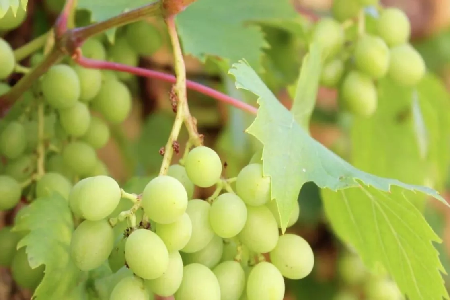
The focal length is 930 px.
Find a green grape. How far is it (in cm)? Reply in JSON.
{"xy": [265, 288], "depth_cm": 30.5}
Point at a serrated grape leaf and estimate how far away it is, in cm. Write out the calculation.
Location: (299, 152)
Endpoints: (229, 71), (440, 199)
Size in the image = √((440 - 229)² + (199 - 71)²) = 247 px
Actual size ≈ 8.0 cm
Depth = focal length × actual size / size in the image = 930 × 8.0 / 247 = 30.1 cm
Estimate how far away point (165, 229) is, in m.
0.291
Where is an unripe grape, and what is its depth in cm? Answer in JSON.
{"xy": [198, 292], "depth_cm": 29.4}
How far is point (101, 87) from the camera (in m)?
0.366
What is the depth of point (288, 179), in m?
0.296
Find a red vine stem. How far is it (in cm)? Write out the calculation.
Location: (167, 79)
Endpoints: (76, 57), (256, 108)
Size in the image = √((256 - 76)² + (108 - 57)²) = 187 px
Actual size ≈ 6.6 cm
Depth = focal length × actual size / size in the image = 930 × 6.6 / 187 = 32.8 cm
